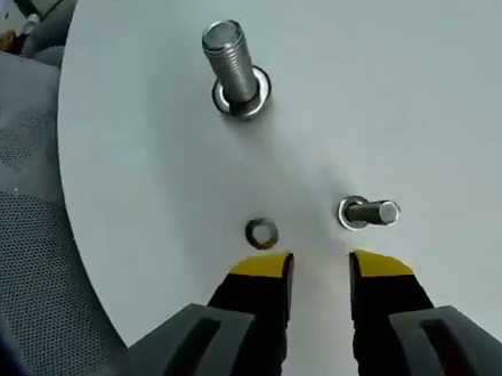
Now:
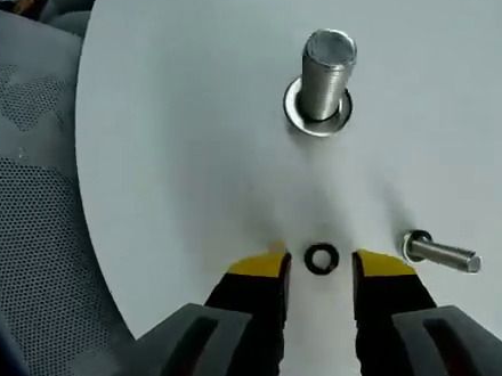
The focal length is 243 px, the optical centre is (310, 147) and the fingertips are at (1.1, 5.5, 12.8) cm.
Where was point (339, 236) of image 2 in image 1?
[281, 212]
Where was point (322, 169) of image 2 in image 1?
[256, 149]
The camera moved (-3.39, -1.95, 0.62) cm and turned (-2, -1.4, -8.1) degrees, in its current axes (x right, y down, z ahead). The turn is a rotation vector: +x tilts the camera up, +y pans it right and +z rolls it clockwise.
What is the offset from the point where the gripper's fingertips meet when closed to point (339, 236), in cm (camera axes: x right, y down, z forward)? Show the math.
Match in image 1: (281, 212)
Lens distortion: small
Without the rotation = (281, 212) rotated by (2, 1.4, 8.1) degrees = (279, 199)
Parallax in x = 279 - 339 = -60 px
Pixels from centre = 279 - 310 = -31 px
Depth = (focal length * move right - pixels from centre * move ahead) / parallax = (243 * (-3.39) - (-31) * 0.62) / (-60) = (-823.77 - (-19.22)) / (-60) = -804.55 / (-60) = 13.4 cm
Right of the camera: about 1.7 cm
Down from the camera: about 5.2 cm
Offset = (right, down, depth) - fingertips = (1.7, 5.2, 13.4) - (1.1, 5.5, 12.8) = (0.6, -0.3, 0.6) cm
Would the fingertips close on that exact spot? maybe
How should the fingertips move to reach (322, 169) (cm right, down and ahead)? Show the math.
Match in image 1: (256, 149)
Lens distortion: small
Without the rotation = (256, 149) rotated by (2, 1.4, 8.1) degrees = (263, 133)
Parallax in x = 263 - 322 = -59 px
Pixels from centre = 263 - 310 = -47 px
Depth = (focal length * move right - pixels from centre * move ahead) / parallax = (243 * (-3.39) - (-47) * 0.62) / (-59) = (-823.77 - (-29.14)) / (-59) = -794.63 / (-59) = 13.5 cm
Right of the camera = (x - centre x) * depth / focal length = (322 - 310) * 13.5 / 243 = 0.7 cm
Down from the camera = (y - centre y) * depth / focal length = (169 - 147) * 13.5 / 243 = 1.2 cm
Offset = (right, down, depth) - fingertips = (0.7, 1.2, 13.5) - (1.1, 5.5, 12.8) = (-0.4, -4.3, 0.7) cm
Would the fingertips close on that exact spot? no
